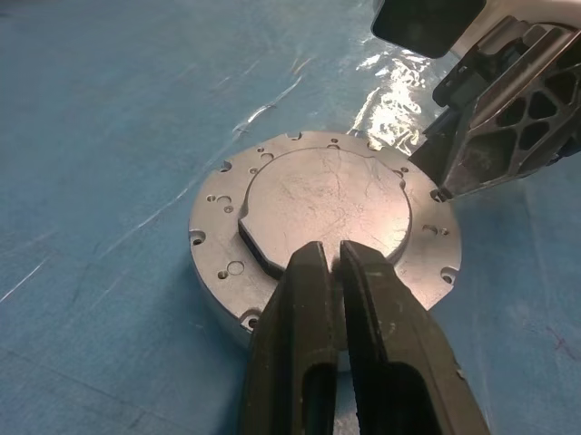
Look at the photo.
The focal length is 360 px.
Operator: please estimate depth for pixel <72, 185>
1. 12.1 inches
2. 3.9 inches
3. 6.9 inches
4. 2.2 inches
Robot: 3.
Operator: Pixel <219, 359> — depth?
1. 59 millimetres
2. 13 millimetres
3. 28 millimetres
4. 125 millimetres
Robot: 4.
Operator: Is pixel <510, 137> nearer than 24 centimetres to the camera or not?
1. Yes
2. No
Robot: 1.
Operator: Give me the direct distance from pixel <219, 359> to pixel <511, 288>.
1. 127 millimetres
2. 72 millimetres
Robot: 1.
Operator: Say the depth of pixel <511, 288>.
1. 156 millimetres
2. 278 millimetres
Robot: 1.
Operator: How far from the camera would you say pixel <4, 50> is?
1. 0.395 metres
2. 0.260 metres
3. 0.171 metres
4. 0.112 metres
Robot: 2.
